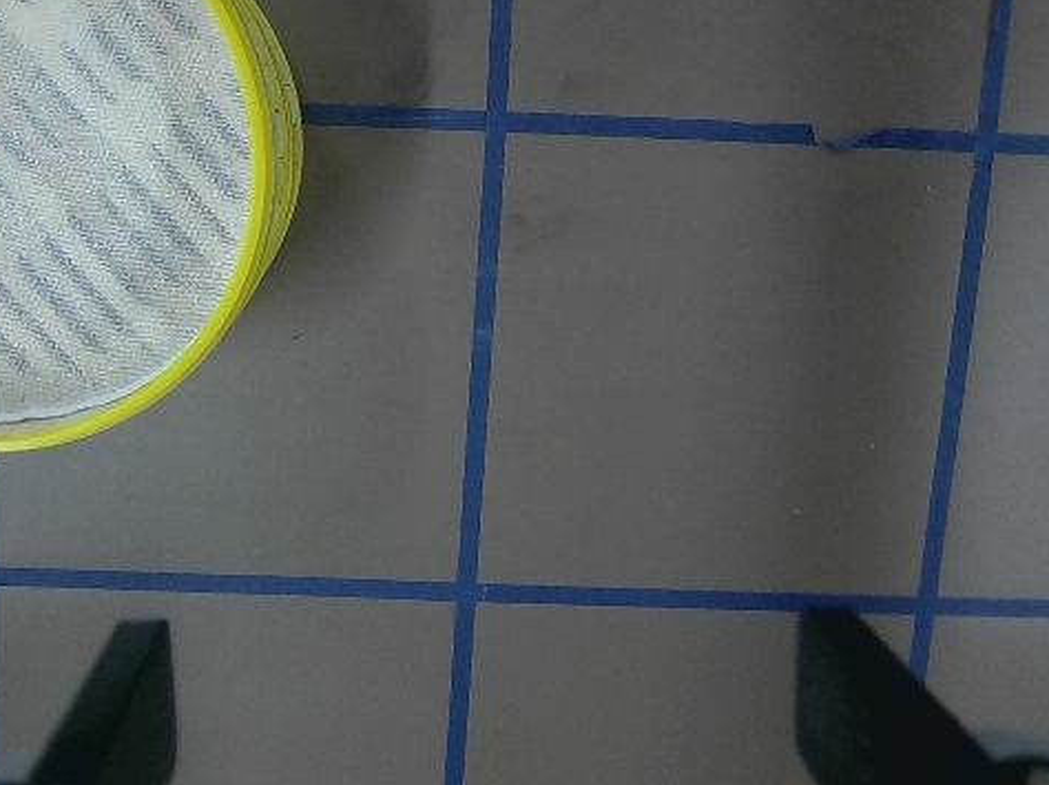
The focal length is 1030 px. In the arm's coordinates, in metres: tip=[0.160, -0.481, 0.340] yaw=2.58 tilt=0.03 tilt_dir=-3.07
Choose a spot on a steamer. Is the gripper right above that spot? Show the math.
Steamer: at (268, 102)
Going straight down, the gripper lands at: (414, 318)
Gap right in the image ≈ -0.055 m
Gap up in the image ≈ 0.098 m
Image right, in the arm's axes = (cos(yaw), sin(yaw)) = (cos(2.58), sin(2.58)) = (-0.846, 0.533)
Image up, in the arm's axes = (-sin(yaw), cos(yaw)) = (-0.533, -0.846)
Move = gap right × image right + gap up × image up = -0.055 × (-0.846, 0.533) + 0.098 × (-0.533, -0.846) = (-0.006, -0.112) m
Target = tip + move = (0.160, -0.481) + (-0.006, -0.112) = (0.154, -0.593) m
Distance to move = √((-0.006)² + (-0.112)²) = 0.112 m
Lined up (within 0.02 m)? 0.112 ≥ 0.02, so no
